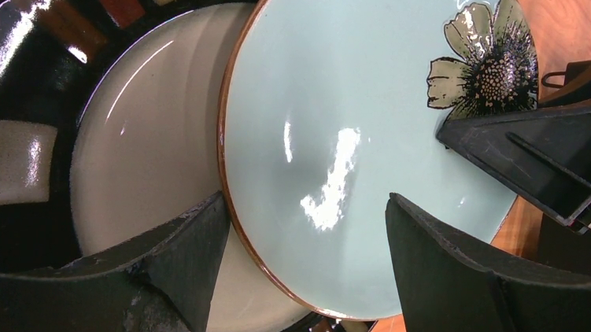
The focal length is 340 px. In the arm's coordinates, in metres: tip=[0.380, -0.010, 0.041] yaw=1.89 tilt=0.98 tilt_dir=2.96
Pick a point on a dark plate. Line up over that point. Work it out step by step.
Dark plate: at (61, 17)
Spot straight below the gripper: (295, 195)
Error right in the image ≈ -0.086 m
Error up in the image ≈ 0.063 m
Image right, in the arm's axes = (cos(yaw), sin(yaw)) = (cos(1.89), sin(1.89)) = (-0.314, 0.949)
Image up, in the arm's axes = (-sin(yaw), cos(yaw)) = (-0.949, -0.314)
Move = error right × image right + error up × image up = -0.086 × (-0.314, 0.949) + 0.063 × (-0.949, -0.314) = (-0.033, -0.101) m
New position = tip + move = (0.380, -0.010) + (-0.033, -0.101) = (0.347, -0.111) m
Length of the move = √((-0.033)² + (-0.101)²) = 0.106 m
Lined up already (within 0.02 m)? 0.106 ≥ 0.02, so no
